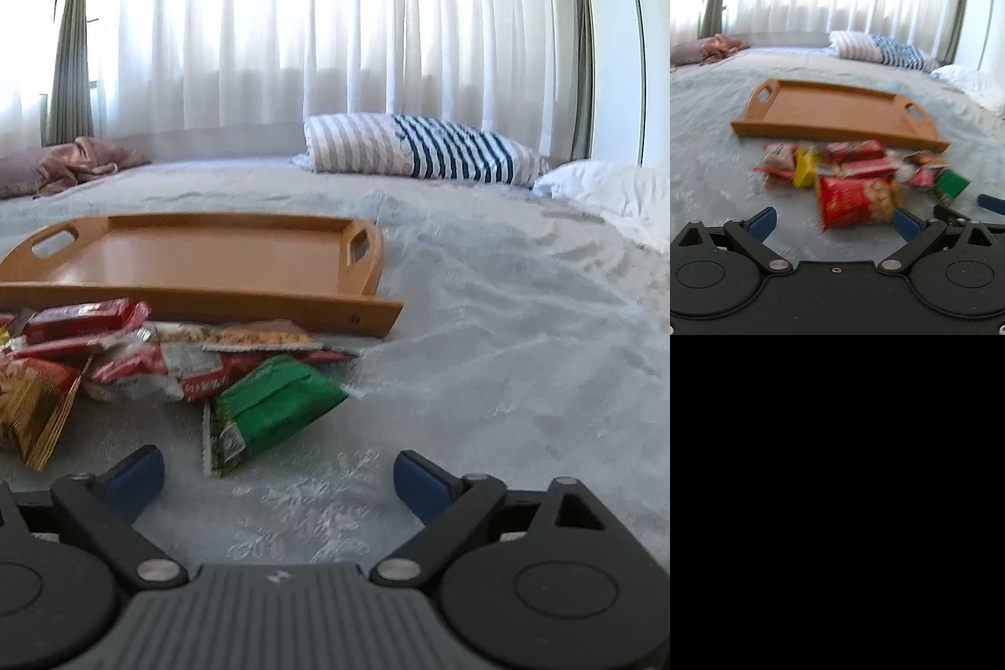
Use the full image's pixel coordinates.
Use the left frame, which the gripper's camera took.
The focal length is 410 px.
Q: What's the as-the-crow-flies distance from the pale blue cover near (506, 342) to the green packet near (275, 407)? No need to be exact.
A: approximately 18 centimetres
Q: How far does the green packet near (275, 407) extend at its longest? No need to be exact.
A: approximately 6 centimetres
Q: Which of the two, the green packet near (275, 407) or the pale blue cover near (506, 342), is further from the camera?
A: the pale blue cover
